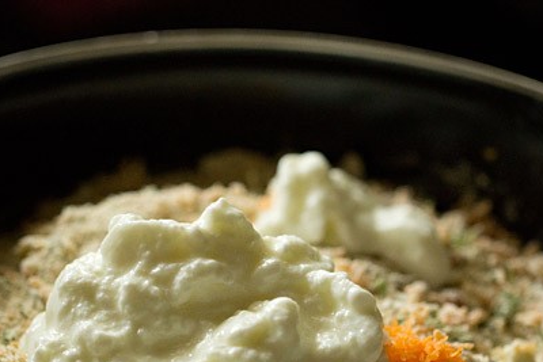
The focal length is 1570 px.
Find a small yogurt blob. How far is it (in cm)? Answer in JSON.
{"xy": [202, 354], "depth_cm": 34.7}
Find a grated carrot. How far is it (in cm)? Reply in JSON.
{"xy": [421, 355], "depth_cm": 36.2}
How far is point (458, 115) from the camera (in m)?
0.468
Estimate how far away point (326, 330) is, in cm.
35.8
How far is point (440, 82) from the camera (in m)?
0.466
